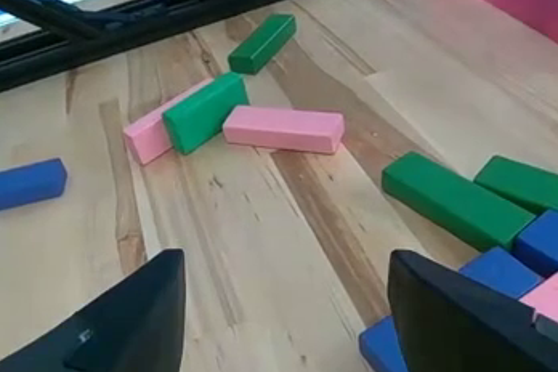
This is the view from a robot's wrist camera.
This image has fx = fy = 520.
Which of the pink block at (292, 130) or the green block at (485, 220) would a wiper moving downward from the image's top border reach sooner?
The pink block

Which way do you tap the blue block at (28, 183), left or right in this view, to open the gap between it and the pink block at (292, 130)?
Left

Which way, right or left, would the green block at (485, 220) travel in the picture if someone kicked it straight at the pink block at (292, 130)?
Left

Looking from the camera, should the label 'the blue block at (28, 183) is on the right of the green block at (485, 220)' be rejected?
Yes

